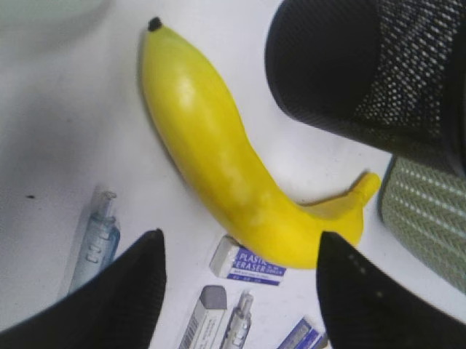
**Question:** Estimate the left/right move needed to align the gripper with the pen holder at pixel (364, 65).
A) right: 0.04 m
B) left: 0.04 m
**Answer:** A

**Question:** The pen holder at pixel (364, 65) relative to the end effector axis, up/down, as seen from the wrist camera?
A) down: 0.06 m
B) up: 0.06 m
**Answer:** B

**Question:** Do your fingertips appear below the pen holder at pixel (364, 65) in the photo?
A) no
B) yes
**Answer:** B

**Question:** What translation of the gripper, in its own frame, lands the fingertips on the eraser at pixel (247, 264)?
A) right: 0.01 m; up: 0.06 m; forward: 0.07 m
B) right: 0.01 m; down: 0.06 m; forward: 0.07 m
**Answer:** B

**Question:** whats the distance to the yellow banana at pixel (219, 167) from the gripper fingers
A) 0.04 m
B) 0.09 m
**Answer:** A

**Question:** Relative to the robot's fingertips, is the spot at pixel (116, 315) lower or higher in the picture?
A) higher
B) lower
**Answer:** B

